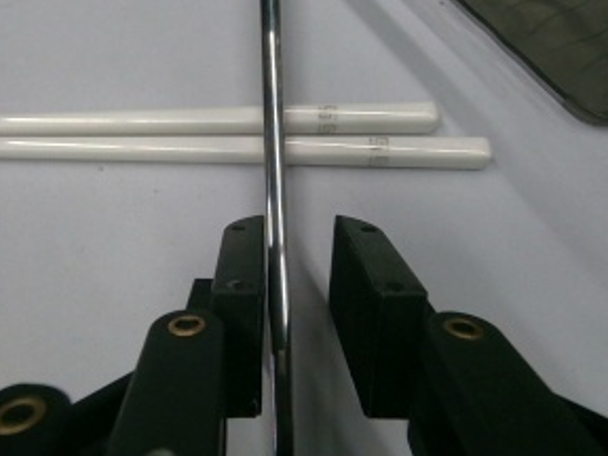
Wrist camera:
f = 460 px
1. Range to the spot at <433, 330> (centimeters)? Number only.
6.8
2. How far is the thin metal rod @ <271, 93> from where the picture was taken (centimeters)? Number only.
13.2
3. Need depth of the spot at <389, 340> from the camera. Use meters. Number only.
0.072
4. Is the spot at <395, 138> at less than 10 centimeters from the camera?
Nope.
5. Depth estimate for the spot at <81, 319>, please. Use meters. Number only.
0.109
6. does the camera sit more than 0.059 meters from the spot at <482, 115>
Yep.
